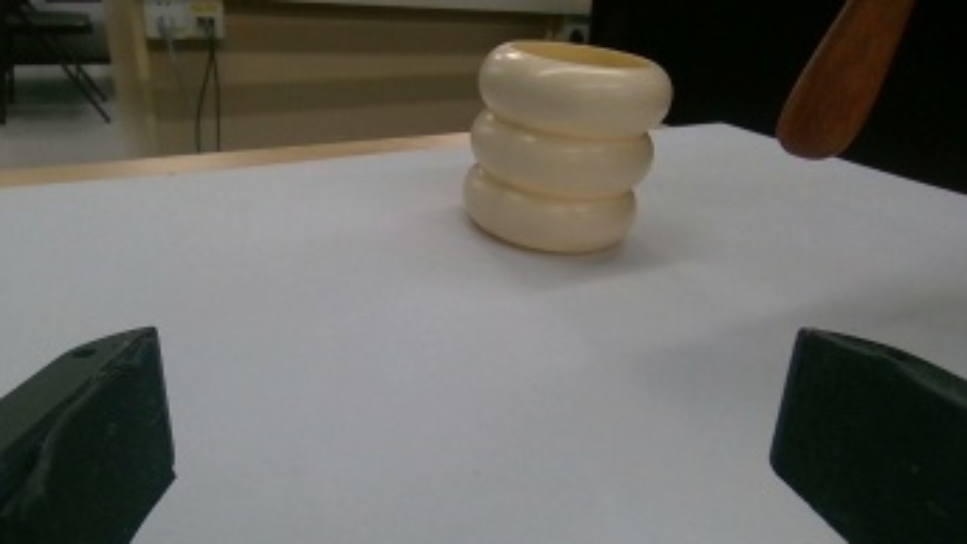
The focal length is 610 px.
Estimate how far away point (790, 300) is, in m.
0.328
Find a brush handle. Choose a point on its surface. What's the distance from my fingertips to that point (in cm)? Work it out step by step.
Where the fingertips would meet: at (460, 349), depth ≈ 11.2 cm
Brush handle: at (835, 91), depth ≈ 24.1 cm
Ahead = object depth − fingertip depth = 24.1 − 11.2 = 12.9 cm
Right of the fingertips ≈ 16.1 cm
Down from the fingertips ≈ -10.0 cm
Total distance = √(ahead² + right² + down²) = √(12.9² + 16.1² + (-10.0)²) = 22.9 cm
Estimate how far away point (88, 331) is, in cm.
24.9
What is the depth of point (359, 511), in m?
0.183
